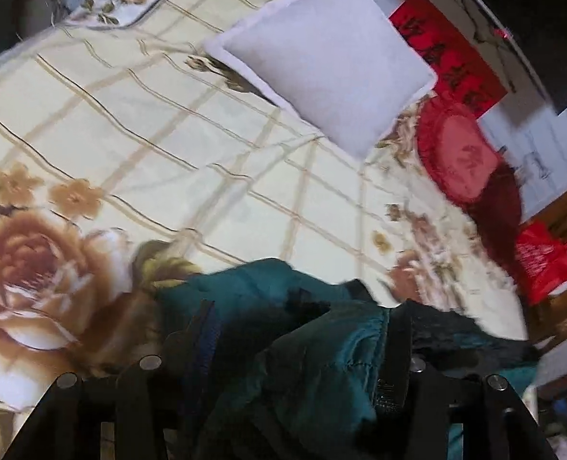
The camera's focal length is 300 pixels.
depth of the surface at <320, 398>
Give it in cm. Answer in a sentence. Measured from the camera, the surface at <320, 398> is 7.8 cm away.
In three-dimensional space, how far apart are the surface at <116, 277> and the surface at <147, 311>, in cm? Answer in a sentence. The distance separating the surface at <116, 277> and the surface at <147, 311> is roughly 3.9 cm.
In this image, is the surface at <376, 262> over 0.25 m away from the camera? Yes
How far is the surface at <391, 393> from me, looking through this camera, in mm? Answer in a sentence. The camera is separated from the surface at <391, 393> by 69 mm.
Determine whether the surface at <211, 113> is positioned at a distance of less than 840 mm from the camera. Yes
